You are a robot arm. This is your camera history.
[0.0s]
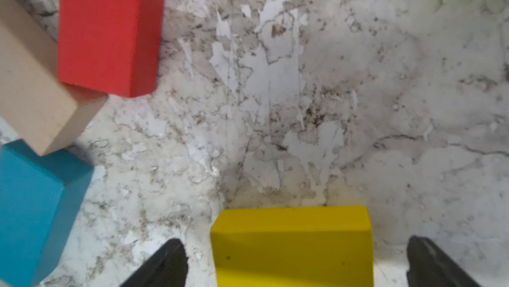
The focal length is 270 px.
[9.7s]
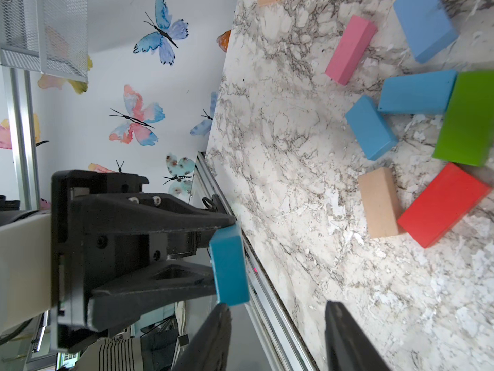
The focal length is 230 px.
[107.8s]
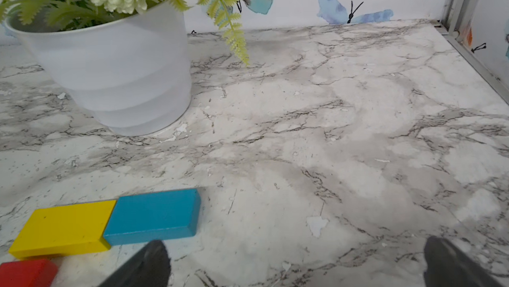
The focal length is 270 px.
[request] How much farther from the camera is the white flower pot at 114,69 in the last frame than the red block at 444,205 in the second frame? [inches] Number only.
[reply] 1.4
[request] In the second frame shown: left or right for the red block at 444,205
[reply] right
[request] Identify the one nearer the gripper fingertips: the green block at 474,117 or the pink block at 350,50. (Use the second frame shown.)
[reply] green block
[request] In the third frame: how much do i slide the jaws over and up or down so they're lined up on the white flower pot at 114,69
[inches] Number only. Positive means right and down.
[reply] [-5.5, -0.7]
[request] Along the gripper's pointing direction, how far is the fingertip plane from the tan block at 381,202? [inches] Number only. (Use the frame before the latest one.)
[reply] 4.9
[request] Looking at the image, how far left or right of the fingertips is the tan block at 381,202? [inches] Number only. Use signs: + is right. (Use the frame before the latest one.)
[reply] 4.0
